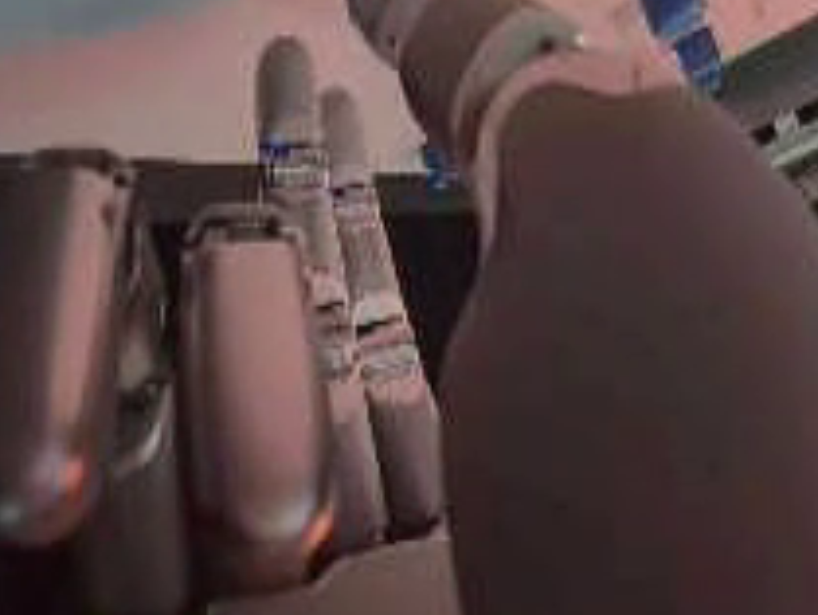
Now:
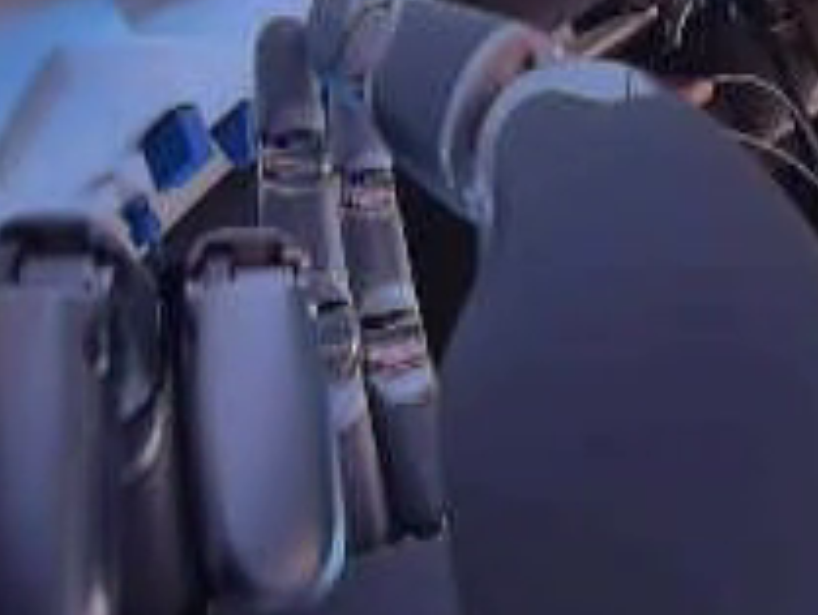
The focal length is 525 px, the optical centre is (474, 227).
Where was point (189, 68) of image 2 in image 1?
[732, 4]
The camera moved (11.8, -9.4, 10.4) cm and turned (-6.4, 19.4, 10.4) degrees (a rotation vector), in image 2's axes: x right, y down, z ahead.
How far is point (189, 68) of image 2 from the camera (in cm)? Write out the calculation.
In image 1: (732, 4)
Lens distortion: too large to triangulate
Depth by eye: about 15.2 cm
